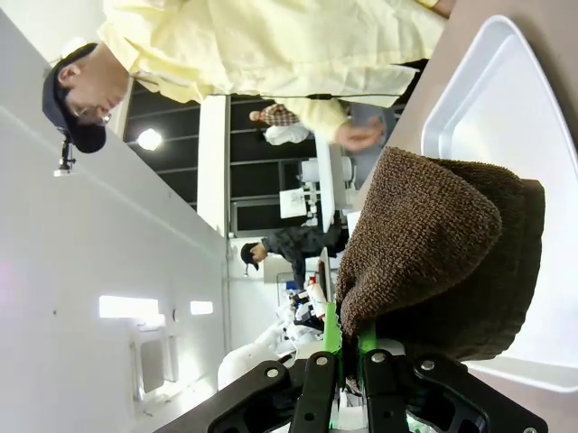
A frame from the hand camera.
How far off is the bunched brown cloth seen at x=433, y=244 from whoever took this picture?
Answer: 9.4 cm
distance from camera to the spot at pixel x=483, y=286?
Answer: 11.4 cm
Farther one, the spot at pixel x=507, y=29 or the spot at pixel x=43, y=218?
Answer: the spot at pixel x=43, y=218
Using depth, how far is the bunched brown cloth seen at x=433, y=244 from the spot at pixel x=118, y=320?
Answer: 279.8 cm
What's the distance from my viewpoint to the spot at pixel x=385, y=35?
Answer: 54.0 cm
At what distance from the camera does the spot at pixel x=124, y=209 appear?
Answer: 271.6 cm
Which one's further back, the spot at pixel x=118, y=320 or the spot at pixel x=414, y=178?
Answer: the spot at pixel x=118, y=320
